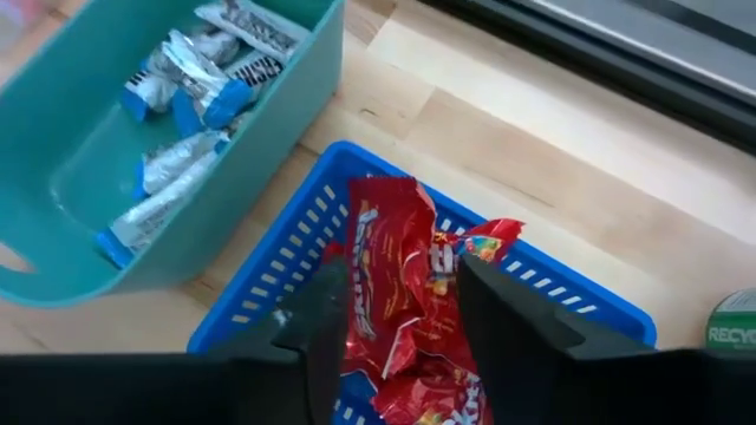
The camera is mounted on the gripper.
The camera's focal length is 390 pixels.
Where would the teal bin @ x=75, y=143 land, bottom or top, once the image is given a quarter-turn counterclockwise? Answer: bottom
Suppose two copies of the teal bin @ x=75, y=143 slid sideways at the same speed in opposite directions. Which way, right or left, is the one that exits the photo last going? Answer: right
